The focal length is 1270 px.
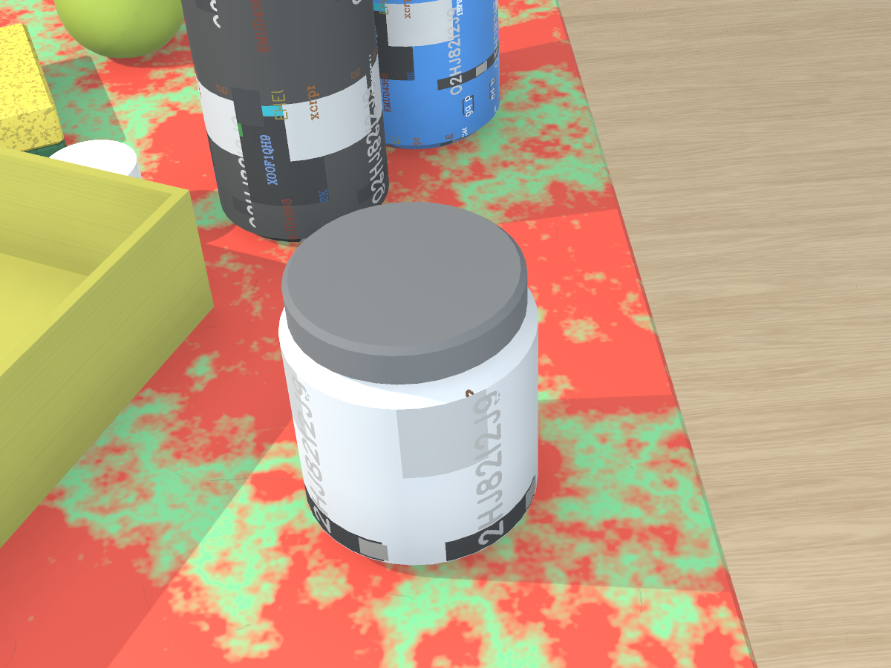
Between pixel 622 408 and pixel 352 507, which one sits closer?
pixel 352 507

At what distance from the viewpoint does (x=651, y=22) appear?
2176 mm

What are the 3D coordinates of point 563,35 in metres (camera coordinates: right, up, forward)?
(0.065, 0.164, 0.701)

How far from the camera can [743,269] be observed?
1653 millimetres

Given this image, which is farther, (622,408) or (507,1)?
(507,1)

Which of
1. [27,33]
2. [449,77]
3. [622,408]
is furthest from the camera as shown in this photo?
[27,33]

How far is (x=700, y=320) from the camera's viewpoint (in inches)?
62.24

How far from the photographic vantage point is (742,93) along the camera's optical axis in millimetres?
1985

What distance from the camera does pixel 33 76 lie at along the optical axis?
0.63 m

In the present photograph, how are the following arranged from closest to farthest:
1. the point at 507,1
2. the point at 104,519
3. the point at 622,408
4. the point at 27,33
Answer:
the point at 104,519 → the point at 622,408 → the point at 27,33 → the point at 507,1

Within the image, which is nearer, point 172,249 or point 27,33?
point 172,249

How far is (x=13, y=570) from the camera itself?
0.43 metres

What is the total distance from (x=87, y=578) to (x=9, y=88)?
298mm

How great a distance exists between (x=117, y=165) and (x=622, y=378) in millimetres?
240

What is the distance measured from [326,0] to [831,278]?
4.137ft

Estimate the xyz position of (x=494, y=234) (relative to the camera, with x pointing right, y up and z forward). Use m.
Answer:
(0.015, 0.031, 0.401)

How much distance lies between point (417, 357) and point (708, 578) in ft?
0.43

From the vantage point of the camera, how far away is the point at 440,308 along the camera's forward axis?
1.228 feet

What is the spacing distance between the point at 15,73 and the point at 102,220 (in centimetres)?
16.0

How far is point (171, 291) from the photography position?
1.647 ft

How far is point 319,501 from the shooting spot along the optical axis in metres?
0.42

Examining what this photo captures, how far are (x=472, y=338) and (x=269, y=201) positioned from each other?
0.21 m

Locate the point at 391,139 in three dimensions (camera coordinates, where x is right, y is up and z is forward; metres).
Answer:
(-0.026, 0.093, 0.612)
